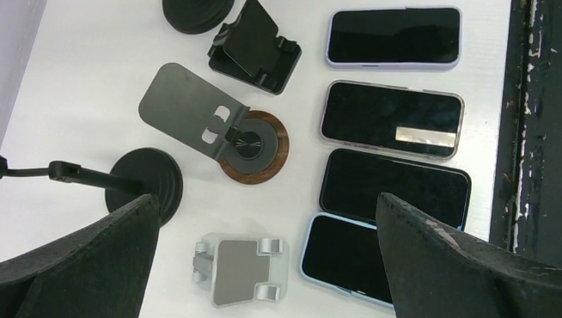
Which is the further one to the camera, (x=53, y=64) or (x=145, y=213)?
(x=53, y=64)

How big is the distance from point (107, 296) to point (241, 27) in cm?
34.5

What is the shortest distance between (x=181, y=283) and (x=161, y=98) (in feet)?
0.757

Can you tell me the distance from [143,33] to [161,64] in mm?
65

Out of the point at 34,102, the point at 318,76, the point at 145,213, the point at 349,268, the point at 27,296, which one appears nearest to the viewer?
the point at 27,296

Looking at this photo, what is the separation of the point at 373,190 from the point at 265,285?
6.19 inches

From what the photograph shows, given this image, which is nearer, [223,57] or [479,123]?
[479,123]

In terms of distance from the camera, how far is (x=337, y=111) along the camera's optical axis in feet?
1.434

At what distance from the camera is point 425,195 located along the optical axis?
0.393 meters

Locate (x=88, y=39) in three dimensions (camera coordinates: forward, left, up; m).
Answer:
(0.576, 0.305, 0.189)

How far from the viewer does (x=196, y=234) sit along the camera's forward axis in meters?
0.462

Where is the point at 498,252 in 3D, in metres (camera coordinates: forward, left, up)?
(0.091, -0.053, -0.023)

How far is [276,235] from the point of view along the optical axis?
0.435 m

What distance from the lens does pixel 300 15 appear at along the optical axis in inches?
19.10

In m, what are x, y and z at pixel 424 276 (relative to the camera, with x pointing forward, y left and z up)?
(0.103, -0.039, -0.032)

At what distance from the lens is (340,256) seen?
402 mm

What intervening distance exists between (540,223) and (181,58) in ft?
1.550

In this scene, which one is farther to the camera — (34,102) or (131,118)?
(34,102)

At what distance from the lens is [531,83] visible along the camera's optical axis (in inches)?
15.64

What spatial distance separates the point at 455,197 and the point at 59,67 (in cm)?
59.9

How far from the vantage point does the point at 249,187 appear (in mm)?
456

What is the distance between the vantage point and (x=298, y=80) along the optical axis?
46.7cm

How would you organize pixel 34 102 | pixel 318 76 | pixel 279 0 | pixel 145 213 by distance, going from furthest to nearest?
pixel 34 102
pixel 279 0
pixel 318 76
pixel 145 213
